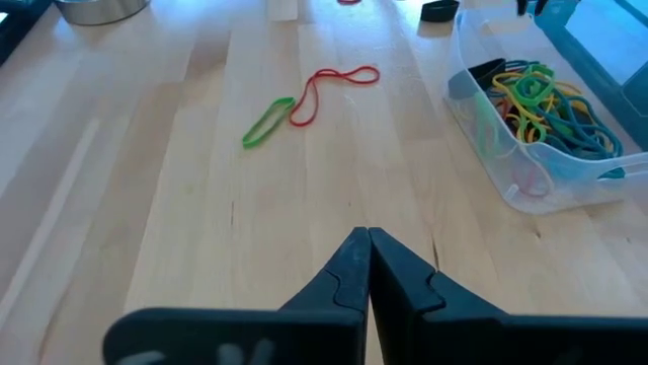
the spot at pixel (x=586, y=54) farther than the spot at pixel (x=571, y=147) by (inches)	3.9
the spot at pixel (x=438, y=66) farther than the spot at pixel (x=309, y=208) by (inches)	4.5
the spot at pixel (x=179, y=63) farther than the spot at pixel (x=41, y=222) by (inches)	5.2
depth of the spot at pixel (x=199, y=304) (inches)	9.4
